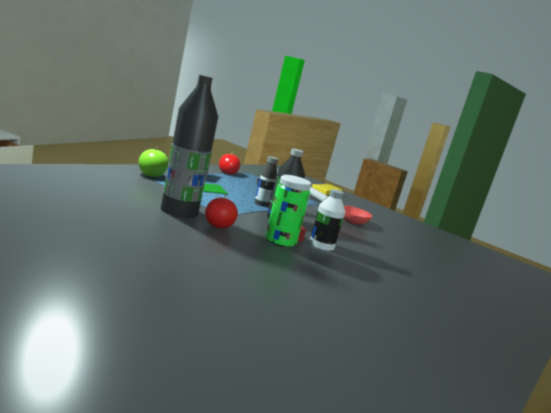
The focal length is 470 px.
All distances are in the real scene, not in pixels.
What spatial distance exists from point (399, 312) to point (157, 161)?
29.56 inches

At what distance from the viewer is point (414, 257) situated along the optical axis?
117.7cm

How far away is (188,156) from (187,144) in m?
0.03

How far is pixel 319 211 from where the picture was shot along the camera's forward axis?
1.07m

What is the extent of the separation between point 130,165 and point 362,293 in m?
0.81

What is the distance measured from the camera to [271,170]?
1.26 meters

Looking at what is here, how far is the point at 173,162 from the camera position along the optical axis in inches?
40.12

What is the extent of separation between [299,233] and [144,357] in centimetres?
57.5

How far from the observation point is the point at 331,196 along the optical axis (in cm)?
105.8

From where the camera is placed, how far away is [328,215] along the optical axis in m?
1.05

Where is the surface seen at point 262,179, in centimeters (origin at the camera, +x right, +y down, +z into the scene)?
(-3.4, -7.5, 126.5)

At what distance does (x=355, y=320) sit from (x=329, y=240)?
31.2 centimetres

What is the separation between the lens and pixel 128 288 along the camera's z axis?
2.282 feet

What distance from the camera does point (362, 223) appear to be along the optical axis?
132.4cm

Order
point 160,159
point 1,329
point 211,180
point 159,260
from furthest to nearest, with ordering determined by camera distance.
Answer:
1. point 211,180
2. point 160,159
3. point 159,260
4. point 1,329

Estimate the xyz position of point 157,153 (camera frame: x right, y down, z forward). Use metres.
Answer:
(-0.322, -0.144, 1.268)

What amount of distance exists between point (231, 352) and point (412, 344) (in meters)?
0.31

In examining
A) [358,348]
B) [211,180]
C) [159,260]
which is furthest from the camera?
[211,180]

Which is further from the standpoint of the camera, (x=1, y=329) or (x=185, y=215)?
(x=185, y=215)

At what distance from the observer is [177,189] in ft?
3.36

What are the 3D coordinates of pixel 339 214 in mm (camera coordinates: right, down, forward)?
(143, 17, 1050)

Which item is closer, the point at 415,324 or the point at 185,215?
the point at 415,324

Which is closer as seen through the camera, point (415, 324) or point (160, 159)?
point (415, 324)
